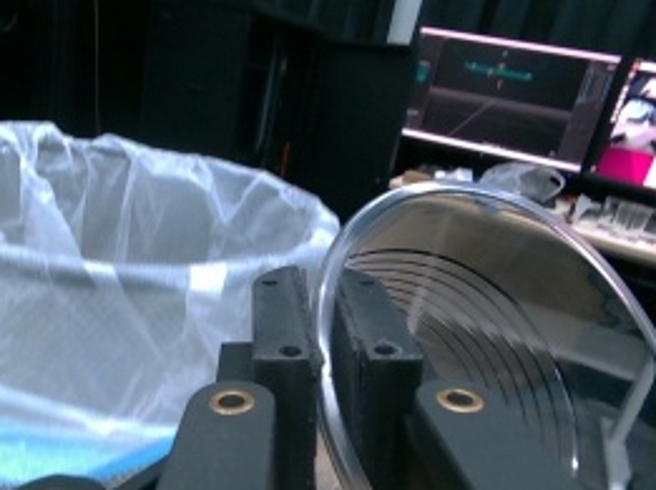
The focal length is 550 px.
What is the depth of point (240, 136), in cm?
175.7
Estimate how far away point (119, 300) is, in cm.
17.8
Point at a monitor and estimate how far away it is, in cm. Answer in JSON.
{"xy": [508, 96], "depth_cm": 164.0}
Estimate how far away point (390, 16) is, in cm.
186.6
